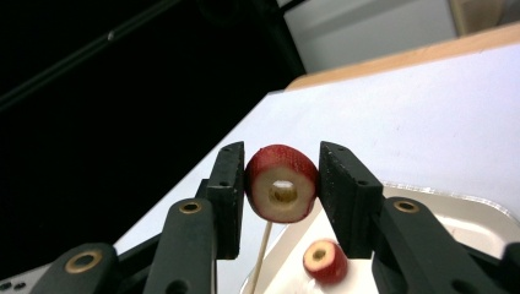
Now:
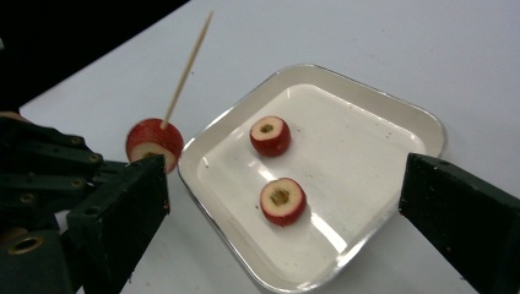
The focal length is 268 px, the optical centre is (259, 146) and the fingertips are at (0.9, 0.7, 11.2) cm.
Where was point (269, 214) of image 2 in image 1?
out of view
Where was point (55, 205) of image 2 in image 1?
out of view
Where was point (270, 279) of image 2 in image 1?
out of view
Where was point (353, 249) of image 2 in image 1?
out of view
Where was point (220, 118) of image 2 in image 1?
[273, 245]
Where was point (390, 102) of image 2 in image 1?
[438, 198]
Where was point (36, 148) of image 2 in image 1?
out of view
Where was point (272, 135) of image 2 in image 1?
[326, 262]
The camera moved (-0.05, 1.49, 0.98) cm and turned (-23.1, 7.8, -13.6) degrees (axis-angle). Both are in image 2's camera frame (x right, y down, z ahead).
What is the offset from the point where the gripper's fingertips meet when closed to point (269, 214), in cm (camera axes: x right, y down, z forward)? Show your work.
Same point in image 1: out of view, so can't triangulate
Estimated depth ≈ 16.1 cm
Right of the camera = (x - centre x) · depth / focal length = (269 - 259) · 16.1 / 268 = 0.6 cm
Down from the camera = (y - centre y) · depth / focal length = (214 - 146) · 16.1 / 268 = 4.1 cm
Offset = (right, down, depth) - fingertips = (0.6, 4.1, 16.1) - (0.9, 0.7, 11.2) = (-0.3, 3.4, 4.9) cm
If I closed now, would that point be between the fingertips? no
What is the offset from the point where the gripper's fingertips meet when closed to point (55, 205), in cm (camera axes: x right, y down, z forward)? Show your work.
Same point in image 1: out of view, so can't triangulate
Estimated depth ≈ 14.5 cm
Right of the camera ≈ -11.2 cm
Down from the camera ≈ 3.2 cm
Offset = (right, down, depth) - fingertips = (-11.2, 3.2, 14.5) - (0.9, 0.7, 11.2) = (-12.1, 2.5, 3.3) cm
If I closed now, would that point be between the fingertips? no
